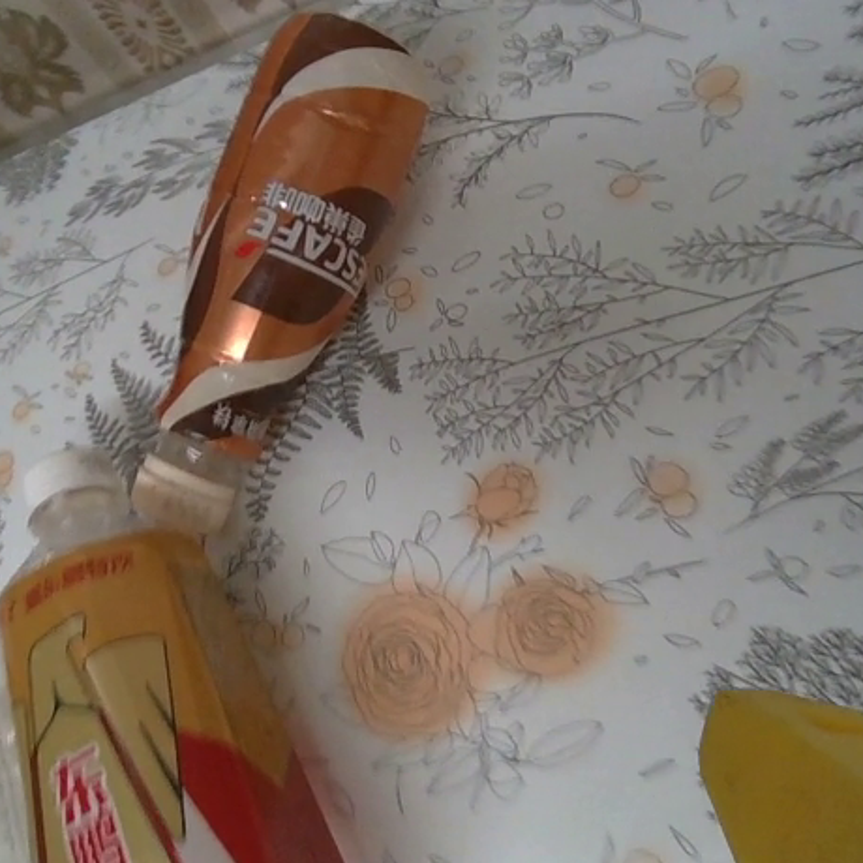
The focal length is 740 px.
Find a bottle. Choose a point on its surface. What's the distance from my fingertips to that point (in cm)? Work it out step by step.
Where the fingertips would meet: at (339, 728), depth ≈ 9.3 cm
Bottle: at (297, 211), depth ≈ 21.6 cm
Forward = object depth − fingertip depth = 21.6 − 9.3 = 12.3 cm
Right of the fingertips ≈ -1.1 cm
Down from the fingertips ≈ -10.6 cm
Distance = √(forward² + right² + down²) = √(12.3² + (-1.1)² + (-10.6)²) = 16.3 cm
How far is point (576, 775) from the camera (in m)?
0.188
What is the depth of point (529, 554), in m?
0.210
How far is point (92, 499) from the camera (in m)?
0.230
